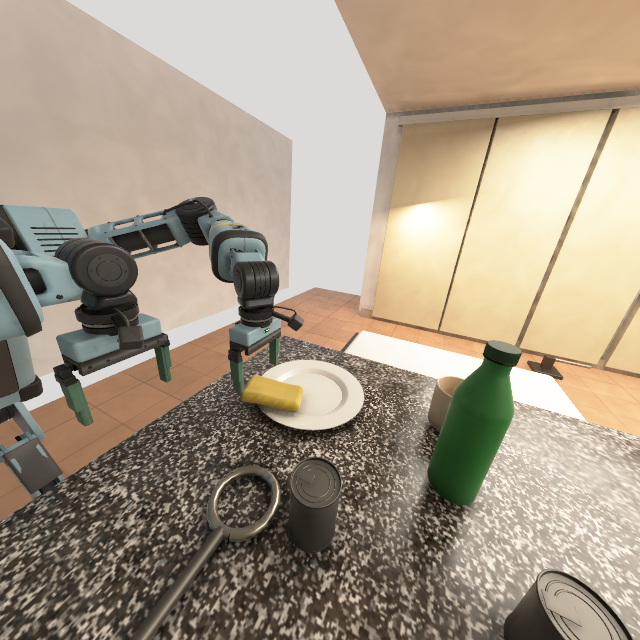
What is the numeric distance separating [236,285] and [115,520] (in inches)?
14.81

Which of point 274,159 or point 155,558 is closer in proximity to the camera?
point 155,558

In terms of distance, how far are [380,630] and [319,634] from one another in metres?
0.06

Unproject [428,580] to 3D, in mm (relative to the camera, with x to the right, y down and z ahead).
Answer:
(131, 315, 295)

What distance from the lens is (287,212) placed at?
4.46 meters

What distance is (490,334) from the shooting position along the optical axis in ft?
9.99

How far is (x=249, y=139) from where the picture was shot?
10.828 ft

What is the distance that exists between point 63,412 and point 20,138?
181.7cm

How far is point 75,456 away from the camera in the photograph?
52.94 inches

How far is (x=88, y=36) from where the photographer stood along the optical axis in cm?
176.7

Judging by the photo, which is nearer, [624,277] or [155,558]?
[155,558]

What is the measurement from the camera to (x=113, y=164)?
2054mm

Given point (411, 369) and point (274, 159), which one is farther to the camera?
point (274, 159)

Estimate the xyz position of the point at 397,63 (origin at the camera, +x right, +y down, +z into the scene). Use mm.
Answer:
(636, -2105, 2004)

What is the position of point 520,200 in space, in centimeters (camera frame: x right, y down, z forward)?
(209.4, -124.8, 255.1)

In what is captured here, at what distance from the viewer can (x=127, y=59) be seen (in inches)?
78.29

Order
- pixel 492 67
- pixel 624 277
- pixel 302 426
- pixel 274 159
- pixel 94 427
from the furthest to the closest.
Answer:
1. pixel 274 159
2. pixel 624 277
3. pixel 492 67
4. pixel 94 427
5. pixel 302 426

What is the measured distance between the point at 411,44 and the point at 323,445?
2697 mm

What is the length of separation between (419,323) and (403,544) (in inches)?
130.16

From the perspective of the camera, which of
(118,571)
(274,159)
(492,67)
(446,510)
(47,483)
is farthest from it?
(274,159)

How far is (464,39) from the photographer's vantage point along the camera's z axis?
1703 millimetres

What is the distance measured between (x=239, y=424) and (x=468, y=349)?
3.16 meters

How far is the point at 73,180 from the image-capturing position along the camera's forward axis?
1859 mm
